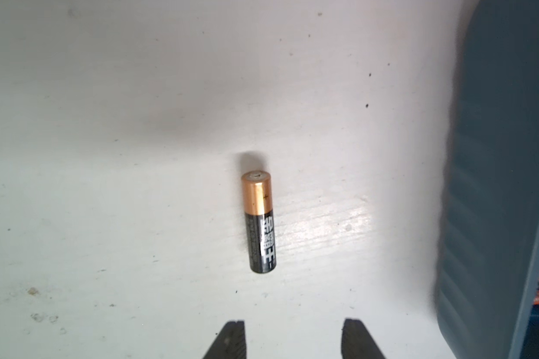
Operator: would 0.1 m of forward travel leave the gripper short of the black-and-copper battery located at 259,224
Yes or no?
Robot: no
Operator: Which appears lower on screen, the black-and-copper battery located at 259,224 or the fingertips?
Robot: the fingertips
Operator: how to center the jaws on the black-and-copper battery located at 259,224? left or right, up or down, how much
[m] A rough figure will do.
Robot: left 0.02 m; up 0.01 m
